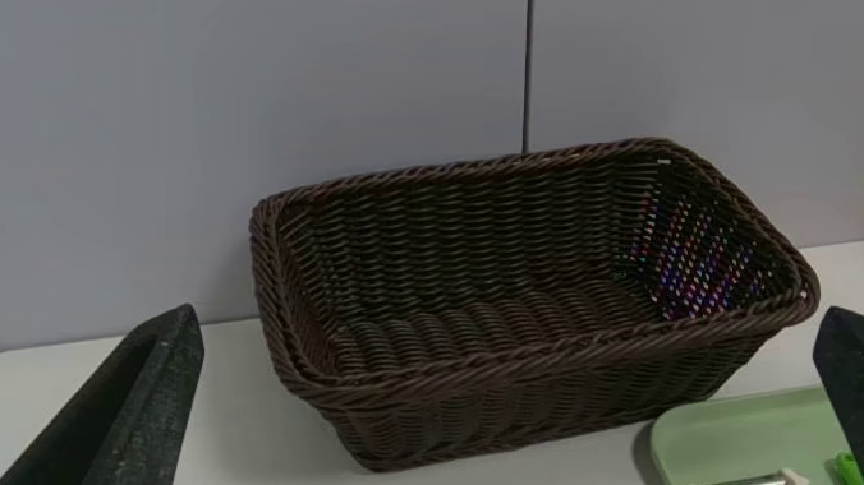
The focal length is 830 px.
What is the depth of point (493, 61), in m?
0.517
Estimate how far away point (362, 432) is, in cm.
43.8
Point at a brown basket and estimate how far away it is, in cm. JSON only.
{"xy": [513, 298], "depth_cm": 59.0}
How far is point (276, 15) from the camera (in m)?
0.476
